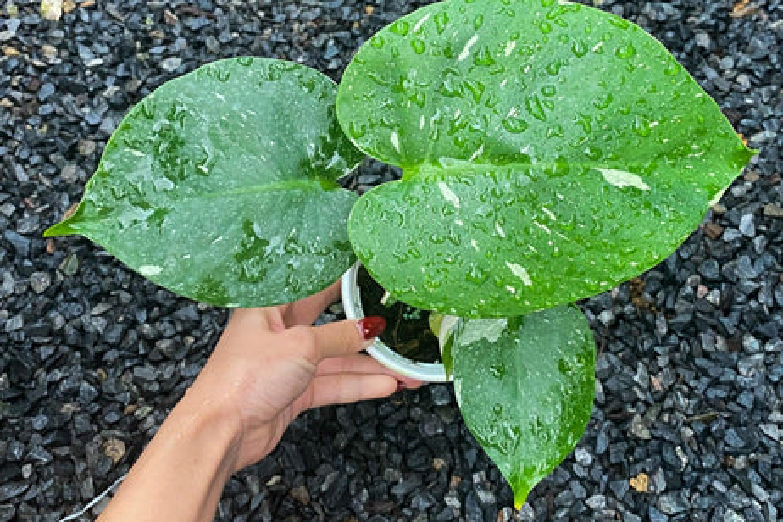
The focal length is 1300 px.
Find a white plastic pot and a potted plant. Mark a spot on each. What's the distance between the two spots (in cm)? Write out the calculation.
White plastic pot: at (380, 346), depth ≈ 94.0 cm
Potted plant: at (465, 209), depth ≈ 73.4 cm
Difference in the image plane ≈ 11.8 cm
Depth difference = 94.0 - 73.4 = 20.6 cm
Distance = √(difference in the image plane² + depth difference²) = √(11.8² + 20.6²) = 23.7 cm
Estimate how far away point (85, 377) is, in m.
1.060
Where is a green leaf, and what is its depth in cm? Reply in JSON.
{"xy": [526, 153], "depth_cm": 73.2}
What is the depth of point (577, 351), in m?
0.829
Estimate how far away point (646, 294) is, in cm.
109.5
